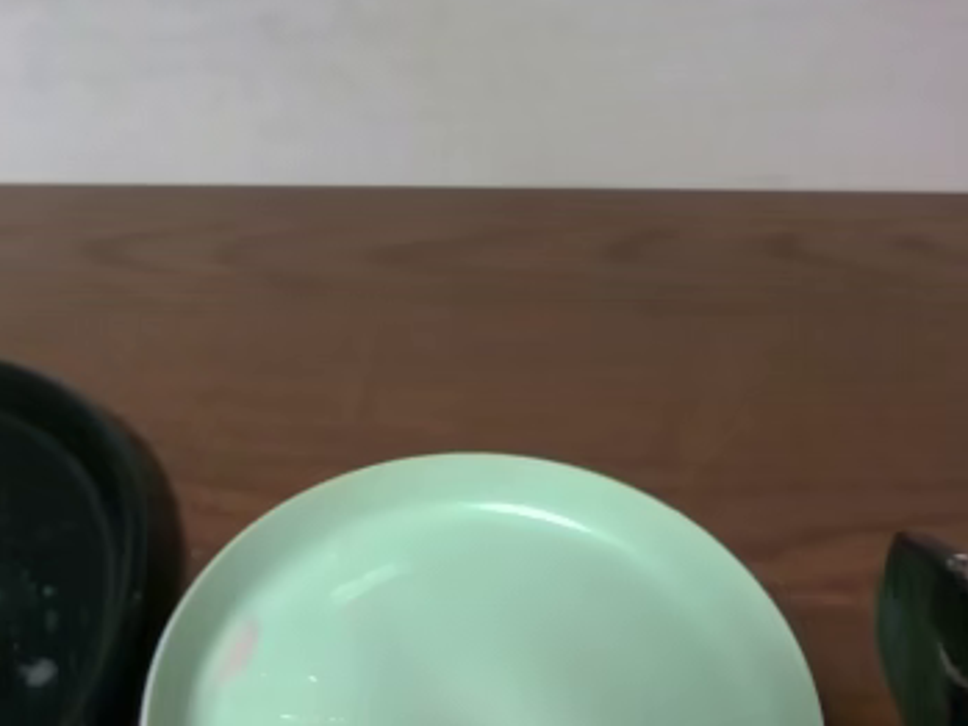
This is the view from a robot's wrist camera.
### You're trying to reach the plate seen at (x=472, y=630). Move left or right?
Right

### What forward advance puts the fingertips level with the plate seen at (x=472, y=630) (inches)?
6 inches

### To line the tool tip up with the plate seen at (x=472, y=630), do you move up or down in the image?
Down

